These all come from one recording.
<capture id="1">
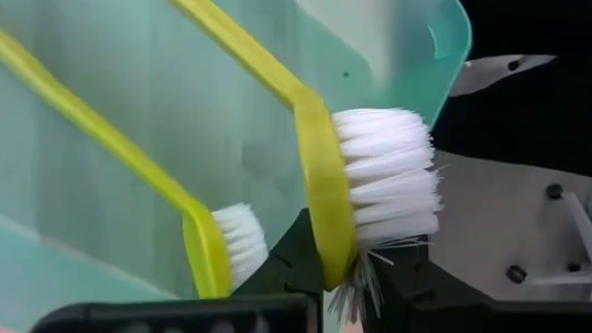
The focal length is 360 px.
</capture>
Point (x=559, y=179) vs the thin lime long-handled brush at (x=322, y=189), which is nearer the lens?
the thin lime long-handled brush at (x=322, y=189)
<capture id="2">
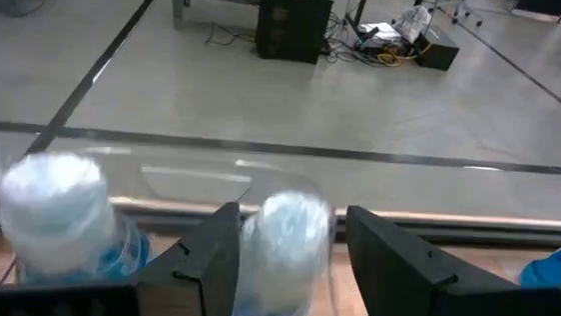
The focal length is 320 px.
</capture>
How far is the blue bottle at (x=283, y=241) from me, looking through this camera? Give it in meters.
~0.104 meters
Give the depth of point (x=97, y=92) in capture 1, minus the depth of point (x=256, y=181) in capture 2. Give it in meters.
-1.350 meters
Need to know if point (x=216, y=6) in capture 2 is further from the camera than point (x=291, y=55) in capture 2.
yep
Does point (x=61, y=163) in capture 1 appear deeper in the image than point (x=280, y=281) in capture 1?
yep
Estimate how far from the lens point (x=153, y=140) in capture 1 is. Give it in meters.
~0.172 meters
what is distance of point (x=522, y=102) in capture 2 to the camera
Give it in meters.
~2.626 meters
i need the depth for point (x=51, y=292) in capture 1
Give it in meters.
~0.156 meters
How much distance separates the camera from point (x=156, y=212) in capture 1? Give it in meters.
~0.171 meters
